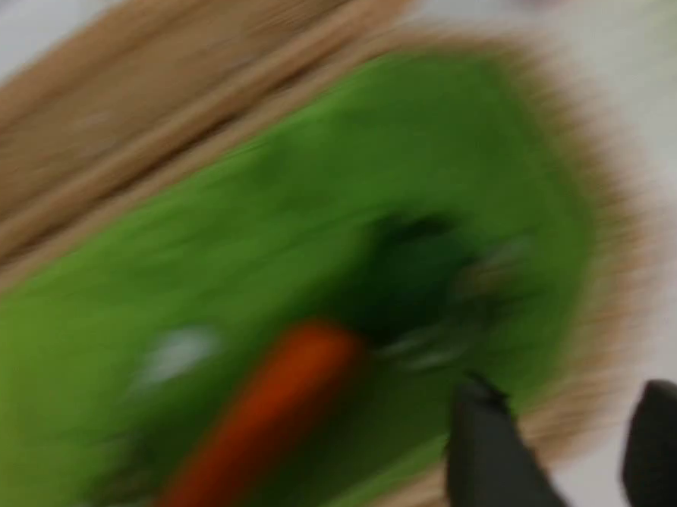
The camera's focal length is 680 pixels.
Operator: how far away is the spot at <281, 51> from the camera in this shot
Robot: roughly 309 mm
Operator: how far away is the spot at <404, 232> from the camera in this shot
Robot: roughly 313 mm
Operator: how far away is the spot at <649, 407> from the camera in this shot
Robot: roughly 110 mm
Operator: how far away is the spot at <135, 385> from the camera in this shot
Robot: roughly 304 mm
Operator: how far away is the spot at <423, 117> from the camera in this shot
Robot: roughly 269 mm
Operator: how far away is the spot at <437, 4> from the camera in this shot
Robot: roughly 405 mm
